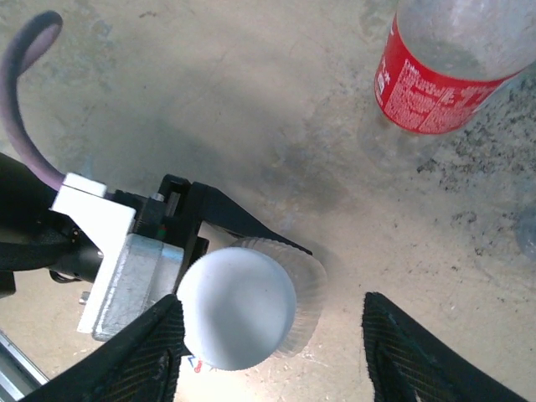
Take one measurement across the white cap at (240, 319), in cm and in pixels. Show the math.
Real size ≈ 3.9 cm
Opposite edges: (229, 247), (248, 367)
Size in the image = √((248 - 229)² + (367 - 247)²) = 121 px
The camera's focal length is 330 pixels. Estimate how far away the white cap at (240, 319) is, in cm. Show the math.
Distance = focal length · real size / size in the image = 330 · 3.9 / 121 = 10.6 cm
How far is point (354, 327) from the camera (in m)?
0.292
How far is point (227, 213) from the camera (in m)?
0.197
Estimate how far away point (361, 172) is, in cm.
31.9
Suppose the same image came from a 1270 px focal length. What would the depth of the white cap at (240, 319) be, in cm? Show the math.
Distance = focal length · real size / size in the image = 1270 · 3.9 / 121 = 40.9 cm
